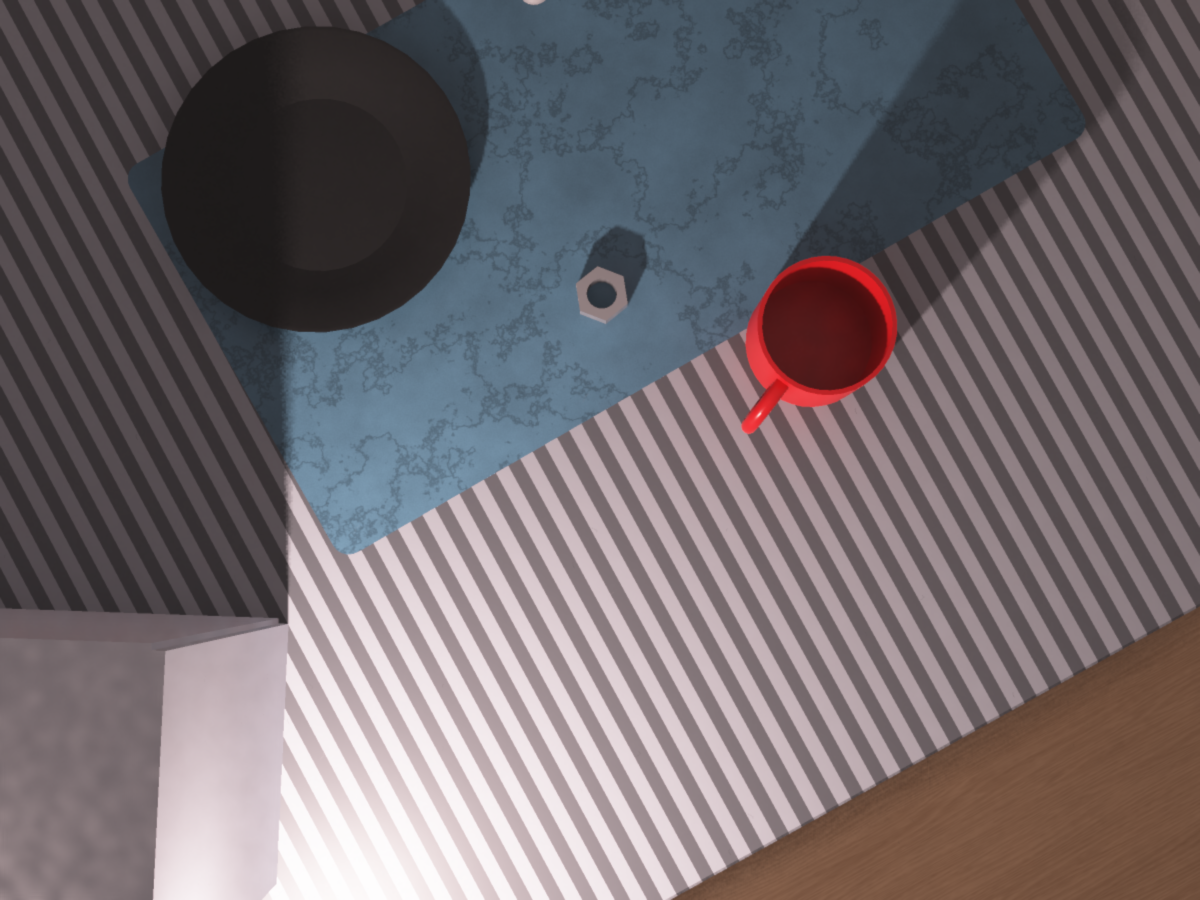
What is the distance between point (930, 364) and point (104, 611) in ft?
1.900

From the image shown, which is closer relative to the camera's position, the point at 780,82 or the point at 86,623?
the point at 86,623

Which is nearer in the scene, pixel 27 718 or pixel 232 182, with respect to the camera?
pixel 27 718

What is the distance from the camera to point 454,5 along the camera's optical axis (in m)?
1.256

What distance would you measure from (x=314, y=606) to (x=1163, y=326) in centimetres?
60.3

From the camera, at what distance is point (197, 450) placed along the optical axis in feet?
4.065

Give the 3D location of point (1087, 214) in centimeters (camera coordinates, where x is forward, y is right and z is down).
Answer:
(124.9, 33.1, -16.0)

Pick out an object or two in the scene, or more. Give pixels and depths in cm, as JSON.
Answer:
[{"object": "plate", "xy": [315, 179], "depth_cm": 124.5}, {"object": "mug", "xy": [818, 334], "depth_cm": 124.0}]

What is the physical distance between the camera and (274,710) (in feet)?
3.903

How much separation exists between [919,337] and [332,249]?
0.401 metres

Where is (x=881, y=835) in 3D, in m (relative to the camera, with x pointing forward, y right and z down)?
(2.158, 0.330, 0.452)

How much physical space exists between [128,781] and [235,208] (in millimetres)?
488

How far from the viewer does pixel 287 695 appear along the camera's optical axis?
1230 millimetres

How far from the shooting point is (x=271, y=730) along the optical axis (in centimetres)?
118.1

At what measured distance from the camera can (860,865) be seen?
7.072ft

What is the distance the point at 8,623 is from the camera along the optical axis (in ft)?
3.366

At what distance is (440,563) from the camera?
123.5 cm

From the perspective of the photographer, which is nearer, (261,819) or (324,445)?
(261,819)
